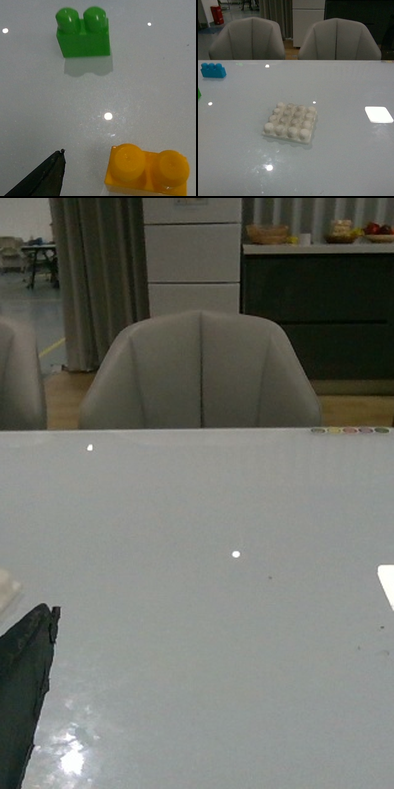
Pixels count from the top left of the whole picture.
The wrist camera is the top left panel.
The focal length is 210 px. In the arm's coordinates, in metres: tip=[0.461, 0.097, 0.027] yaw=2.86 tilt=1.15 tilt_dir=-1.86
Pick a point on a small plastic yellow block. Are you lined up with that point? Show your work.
Small plastic yellow block: at (146, 172)
Spot straight below the gripper: (133, 178)
Offset right in the picture: about 0.010 m
Offset up in the picture: about 0.007 m
Picture right, in the arm's axes = (cos(yaw), sin(yaw)) = (cos(2.86), sin(2.86)) = (-0.961, 0.278)
Picture up, in the arm's axes = (-sin(yaw), cos(yaw)) = (-0.278, -0.961)
Move = offset right * picture right + offset up * picture up = 0.010 * (-0.961, 0.278) + 0.007 * (-0.278, -0.961) = (-0.012, -0.004) m
New position = tip + move = (0.461, 0.097) + (-0.012, -0.004) = (0.449, 0.093) m
Distance to move = sqrt((-0.012)^2 + (-0.004)^2) = 0.013 m
Lined up (within 0.02 m)? 0.013 < 0.02, so yes
